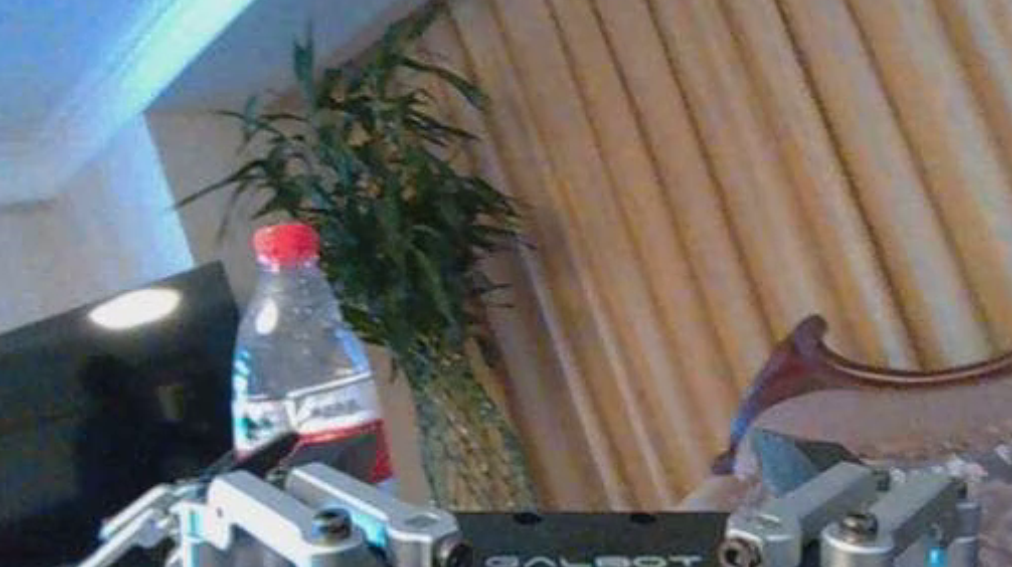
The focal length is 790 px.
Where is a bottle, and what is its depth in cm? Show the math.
Location: (302, 372)
Edge pixels: (234, 374), (362, 347)
Apparent size = √((362 - 234)² + (374 - 347)²) = 131 px
Real size ≈ 6.7 cm
Depth = focal length · real size / apparent size = 790 · 6.7 / 131 = 40.4 cm
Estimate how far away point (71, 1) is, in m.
2.347
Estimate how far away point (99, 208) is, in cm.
294.2
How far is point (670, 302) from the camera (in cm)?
253.0
